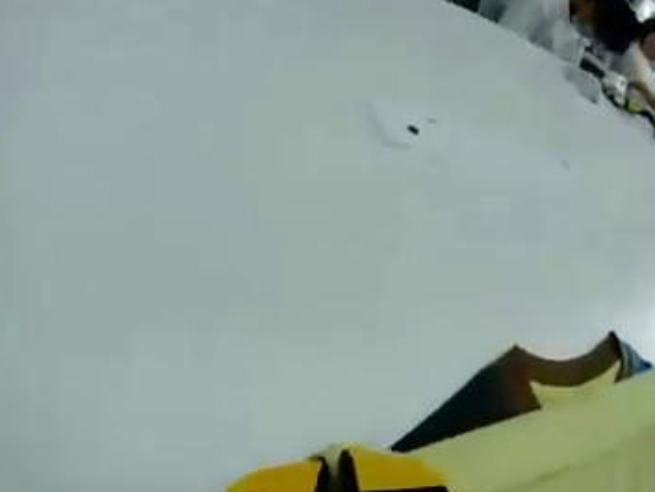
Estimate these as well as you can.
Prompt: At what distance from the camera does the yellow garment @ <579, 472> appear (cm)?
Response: 15.0 cm

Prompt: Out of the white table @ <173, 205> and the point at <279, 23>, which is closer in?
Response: the white table @ <173, 205>

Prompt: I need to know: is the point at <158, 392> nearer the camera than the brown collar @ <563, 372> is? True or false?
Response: true

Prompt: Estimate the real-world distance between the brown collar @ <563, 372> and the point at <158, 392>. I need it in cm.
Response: 21.7 cm

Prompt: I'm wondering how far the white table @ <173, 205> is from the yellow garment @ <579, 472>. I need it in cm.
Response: 25.6 cm

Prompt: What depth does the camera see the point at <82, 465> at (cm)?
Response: 10.6 cm

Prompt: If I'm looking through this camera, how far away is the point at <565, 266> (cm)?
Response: 26.6 cm

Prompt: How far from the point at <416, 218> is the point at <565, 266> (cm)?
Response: 13.7 cm

